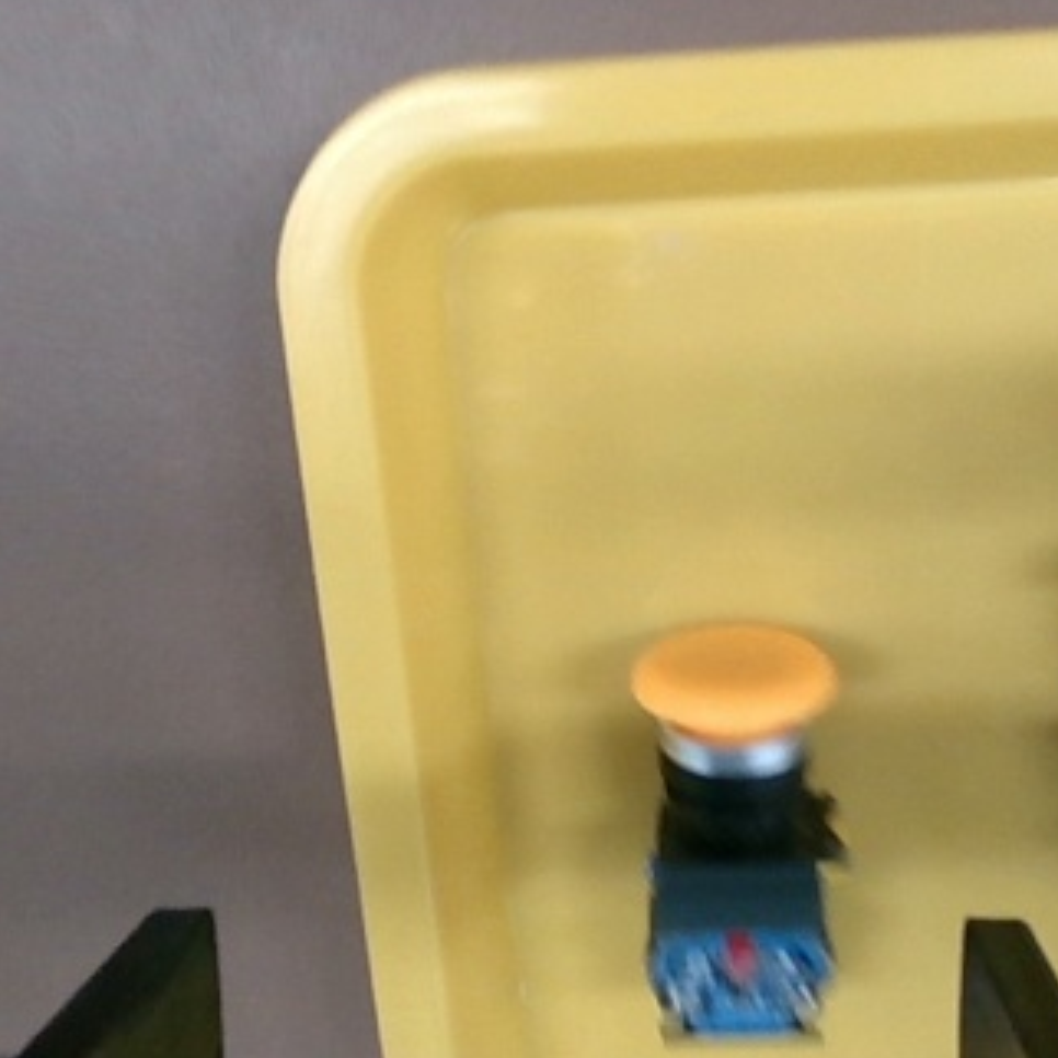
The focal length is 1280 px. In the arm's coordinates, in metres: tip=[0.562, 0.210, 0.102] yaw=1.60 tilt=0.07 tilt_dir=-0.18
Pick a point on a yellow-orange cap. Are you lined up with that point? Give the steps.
Yellow-orange cap: at (721, 681)
Spot straight below the gripper: (635, 713)
Offset right in the image ≈ 0.017 m
Offset up in the image ≈ 0.007 m
Image right, in the arm's axes = (cos(yaw), sin(yaw)) = (cos(1.60), sin(1.60)) = (-0.029, 1.000)
Image up, in the arm's axes = (-sin(yaw), cos(yaw)) = (-1.000, -0.029)
Move = offset right × image right + offset up × image up = 0.017 × (-0.029, 1.000) + 0.007 × (-1.000, -0.029) = (-0.007, 0.017) m
Target = tip + move = (0.562, 0.210) + (-0.007, 0.017) = (0.555, 0.227) m
Length of the move = √((-0.007)² + 0.017²) = 0.018 m
Lined up (within 0.02 m)? 0.018 < 0.02, so yes
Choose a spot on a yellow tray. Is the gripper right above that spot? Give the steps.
Yellow tray: at (852, 343)
Spot straight below the gripper: (635, 713)
Offset right in the image ≈ 0.043 m
Offset up in the image ≈ 0.071 m
Image right, in the arm's axes = (cos(yaw), sin(yaw)) = (cos(1.60), sin(1.60)) = (-0.029, 1.000)
Image up, in the arm's axes = (-sin(yaw), cos(yaw)) = (-1.000, -0.029)
Move = offset right × image right + offset up × image up = 0.043 × (-0.029, 1.000) + 0.071 × (-1.000, -0.029) = (-0.072, 0.041) m
Target = tip + move = (0.562, 0.210) + (-0.072, 0.041) = (0.490, 0.251) m
Length of the move = √((-0.072)² + 0.041²) = 0.083 m
Lined up (within 0.02 m)? 0.083 ≥ 0.02, so no
